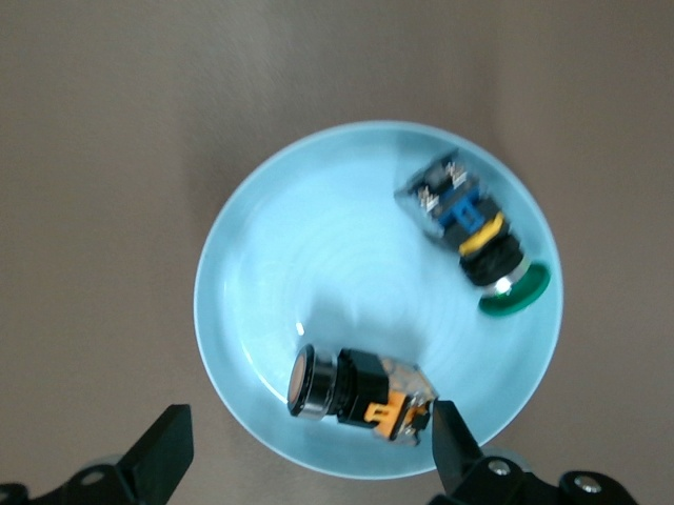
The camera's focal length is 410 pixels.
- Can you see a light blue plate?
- Yes.
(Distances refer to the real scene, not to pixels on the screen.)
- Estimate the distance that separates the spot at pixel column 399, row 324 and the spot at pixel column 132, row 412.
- Roughly 15.9 cm.
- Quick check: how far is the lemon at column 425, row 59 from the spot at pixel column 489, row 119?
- I can't find the lemon in this picture.
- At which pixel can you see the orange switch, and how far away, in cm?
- column 352, row 388, 19.5 cm
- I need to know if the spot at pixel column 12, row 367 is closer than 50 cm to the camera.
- Yes.
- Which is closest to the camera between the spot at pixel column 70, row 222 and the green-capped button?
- I'd say the green-capped button.
